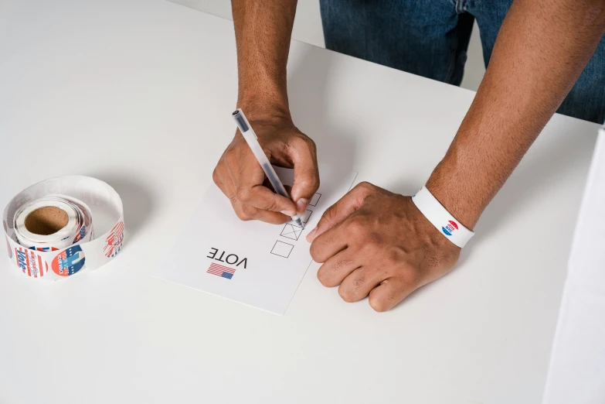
1. What is the length of the white wristband at (441,217) at its widest or tallest, whichever is longer? Tell me briefly.
Approximately 7.0 cm.
2. To pick up the ballpoint pen at (261,156), how wide is it across? Tell me briefly.
Roughly 1.0 cm.
3. what is distance of the white wristband at (441,217) to the camera
Tell me briefly.
About 99.6 cm from the camera.
4. For my lab report, what is the width of the ballot paper? Tell me briefly.
That'd be about 14.7 cm.
5. What's the biggest dimension of the ballot paper? Tell me briefly.
That's around 21.9 cm.
